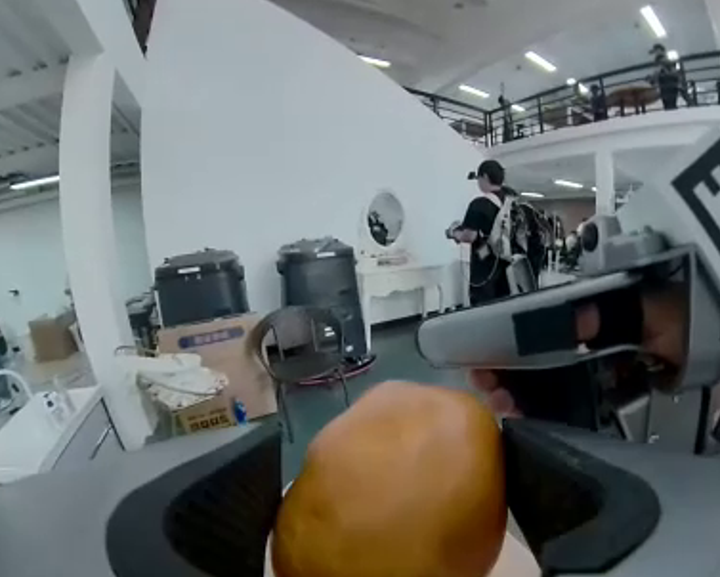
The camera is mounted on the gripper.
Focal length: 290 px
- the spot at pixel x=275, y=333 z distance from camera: 1.80 m
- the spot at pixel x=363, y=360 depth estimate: 2.34 m
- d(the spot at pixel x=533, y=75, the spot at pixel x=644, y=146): 4.84 m
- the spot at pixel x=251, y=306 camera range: 2.51 m
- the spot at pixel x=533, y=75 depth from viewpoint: 5.77 m
